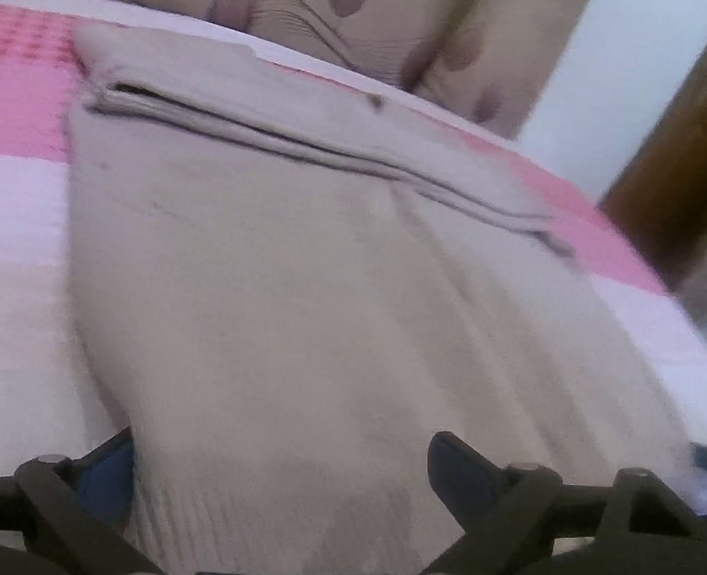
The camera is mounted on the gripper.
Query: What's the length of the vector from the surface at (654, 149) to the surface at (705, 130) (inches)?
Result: 8.2 in
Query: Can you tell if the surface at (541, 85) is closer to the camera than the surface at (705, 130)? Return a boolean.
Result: True
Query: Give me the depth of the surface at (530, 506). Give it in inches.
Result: 3.1 in
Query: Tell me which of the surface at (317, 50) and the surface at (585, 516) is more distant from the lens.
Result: The surface at (317, 50)
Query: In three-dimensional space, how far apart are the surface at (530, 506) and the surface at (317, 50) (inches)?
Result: 25.0 in
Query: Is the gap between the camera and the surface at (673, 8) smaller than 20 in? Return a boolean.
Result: False
